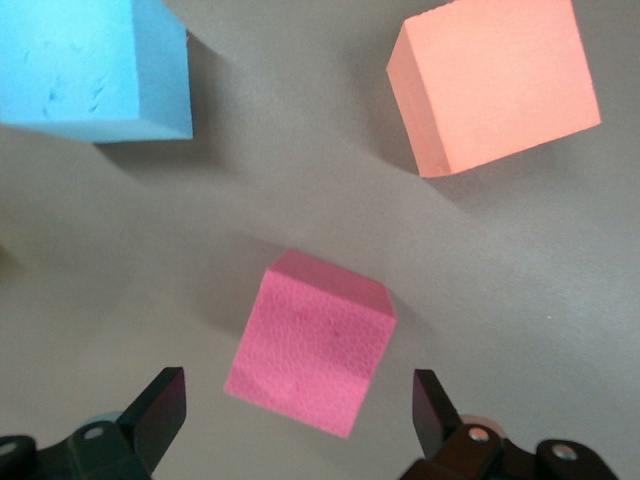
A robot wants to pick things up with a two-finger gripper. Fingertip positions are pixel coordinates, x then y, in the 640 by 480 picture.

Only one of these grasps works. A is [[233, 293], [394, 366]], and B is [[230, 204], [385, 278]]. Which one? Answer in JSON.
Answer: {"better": "A", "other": "finger_hits_object"}

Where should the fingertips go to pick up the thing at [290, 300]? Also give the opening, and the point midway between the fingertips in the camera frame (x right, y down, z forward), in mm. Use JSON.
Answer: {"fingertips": [[238, 302], [388, 359]], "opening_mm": 81, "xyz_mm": [-5, 44, 196]}

